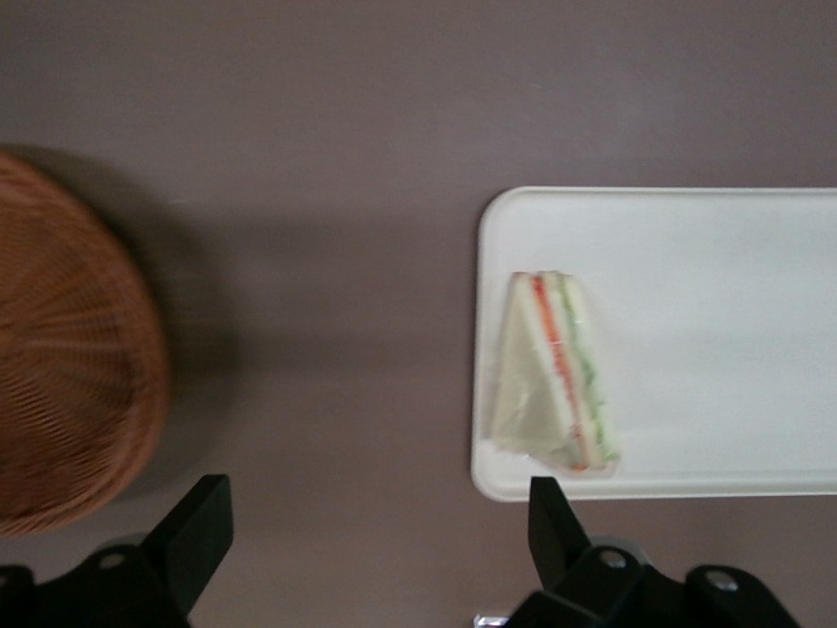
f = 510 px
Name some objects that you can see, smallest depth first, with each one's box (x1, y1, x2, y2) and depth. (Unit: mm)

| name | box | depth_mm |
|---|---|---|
| wrapped sandwich | [490, 272, 619, 471] | 356 |
| brown wicker basket | [0, 152, 170, 535] | 392 |
| white tray | [472, 187, 837, 501] | 407 |

